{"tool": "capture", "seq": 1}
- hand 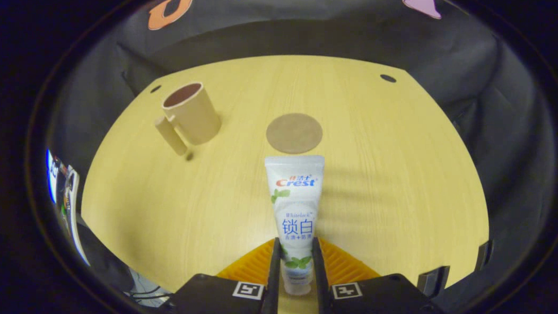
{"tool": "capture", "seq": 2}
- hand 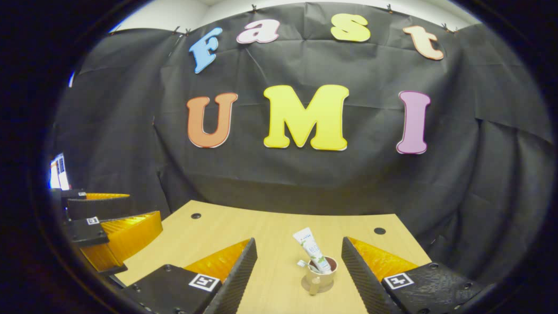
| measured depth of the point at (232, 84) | 76.0cm |
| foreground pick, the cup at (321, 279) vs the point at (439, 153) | the cup at (321, 279) |
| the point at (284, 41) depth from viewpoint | 65.5cm |
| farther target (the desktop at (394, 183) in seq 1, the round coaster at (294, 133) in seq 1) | the round coaster |
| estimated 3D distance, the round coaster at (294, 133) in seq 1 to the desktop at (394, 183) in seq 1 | 17.7cm |
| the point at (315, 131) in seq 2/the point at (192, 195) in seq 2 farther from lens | the point at (192, 195) in seq 2 |
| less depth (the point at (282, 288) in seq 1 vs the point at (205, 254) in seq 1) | the point at (282, 288) in seq 1 |
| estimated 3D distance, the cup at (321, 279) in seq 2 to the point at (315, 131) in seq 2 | 59.7cm |
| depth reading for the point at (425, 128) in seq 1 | 25.9cm |
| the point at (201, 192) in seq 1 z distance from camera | 22.5cm |
